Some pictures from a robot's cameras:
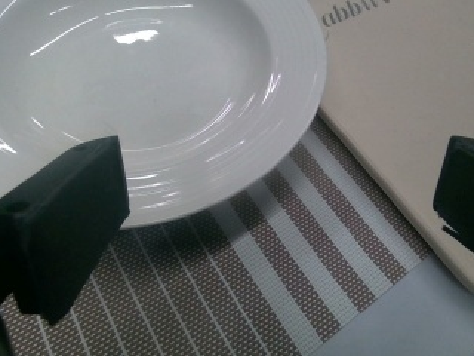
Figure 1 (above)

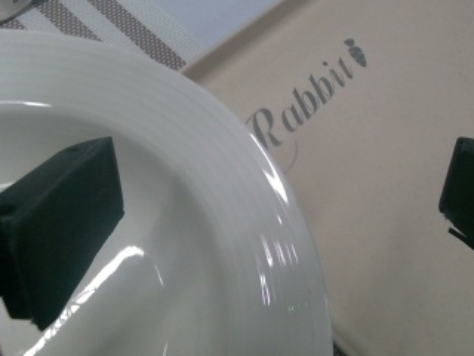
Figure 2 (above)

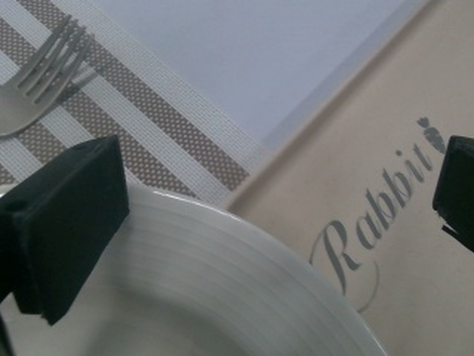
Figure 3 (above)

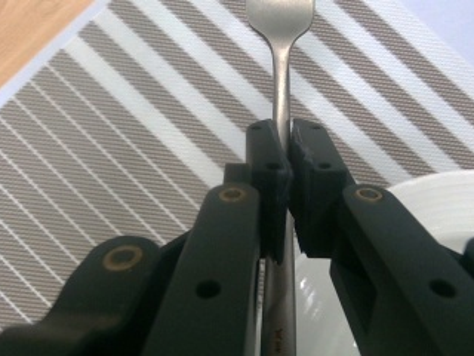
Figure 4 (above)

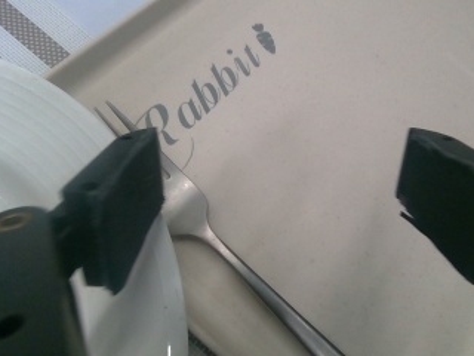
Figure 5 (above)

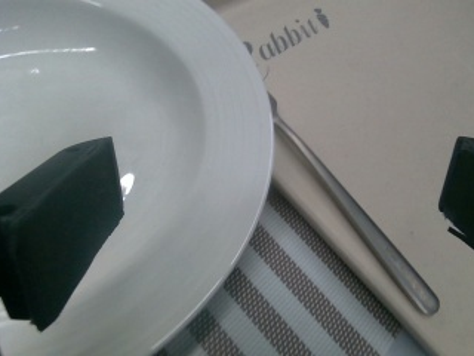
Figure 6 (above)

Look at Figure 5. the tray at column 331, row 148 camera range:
15.5 cm
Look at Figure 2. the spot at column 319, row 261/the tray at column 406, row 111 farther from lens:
the tray at column 406, row 111
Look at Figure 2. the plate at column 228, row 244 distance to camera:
11.3 cm
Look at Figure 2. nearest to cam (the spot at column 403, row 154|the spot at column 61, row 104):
the spot at column 61, row 104
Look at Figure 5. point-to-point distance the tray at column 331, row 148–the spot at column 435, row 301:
8.4 cm
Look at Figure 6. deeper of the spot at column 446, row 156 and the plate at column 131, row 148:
the spot at column 446, row 156
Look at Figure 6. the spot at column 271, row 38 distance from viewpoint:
21.9 cm
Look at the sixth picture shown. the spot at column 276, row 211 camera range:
16.9 cm
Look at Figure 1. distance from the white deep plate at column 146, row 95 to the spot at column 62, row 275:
14.9 cm
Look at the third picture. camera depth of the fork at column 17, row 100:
15.2 cm
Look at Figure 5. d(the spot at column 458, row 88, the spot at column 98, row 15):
19.9 cm
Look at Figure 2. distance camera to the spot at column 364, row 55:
18.0 cm
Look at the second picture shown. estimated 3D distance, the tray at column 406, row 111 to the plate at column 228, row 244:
12.5 cm
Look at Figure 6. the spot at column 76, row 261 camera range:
7.2 cm
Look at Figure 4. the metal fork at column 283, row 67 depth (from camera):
12.9 cm
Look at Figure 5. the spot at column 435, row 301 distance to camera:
13.6 cm
